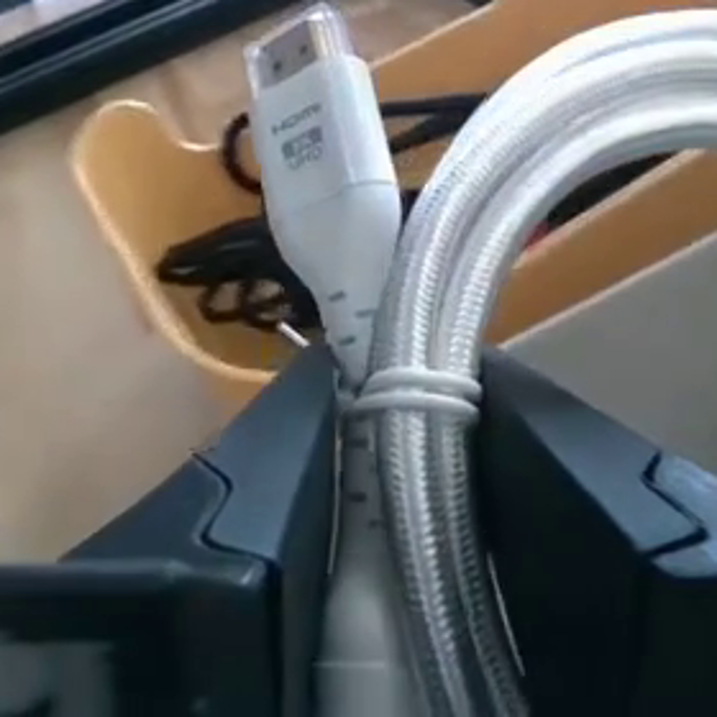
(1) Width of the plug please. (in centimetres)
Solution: 1.9
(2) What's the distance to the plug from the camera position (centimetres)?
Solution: 11.8
